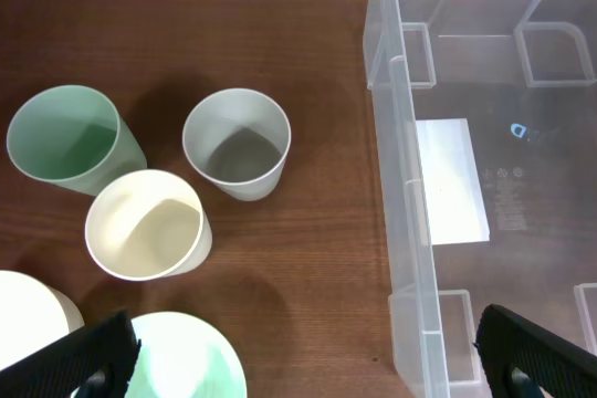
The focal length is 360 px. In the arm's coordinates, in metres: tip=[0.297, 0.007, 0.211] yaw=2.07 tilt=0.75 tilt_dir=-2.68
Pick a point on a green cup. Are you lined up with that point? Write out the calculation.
Green cup: pixel (74, 149)
Going straight down, the gripper lands at: (301, 313)
Gap right in the image ≈ -0.199 m
Gap up in the image ≈ 0.134 m
Image right, in the arm's axes = (cos(yaw), sin(yaw)) = (cos(2.07), sin(2.07)) = (-0.479, 0.878)
Image up, in the arm's axes = (-sin(yaw), cos(yaw)) = (-0.878, -0.479)
Move = gap right × image right + gap up × image up = -0.199 × (-0.479, 0.878) + 0.134 × (-0.878, -0.479) = (-0.022, -0.239) m
Goal = tip + move = (0.297, 0.007) + (-0.022, -0.239) = (0.275, -0.232) m
Length of the move = √((-0.022)² + (-0.239)²) = 0.240 m
Lined up (within 0.02 m)? 0.240 ≥ 0.02, so no
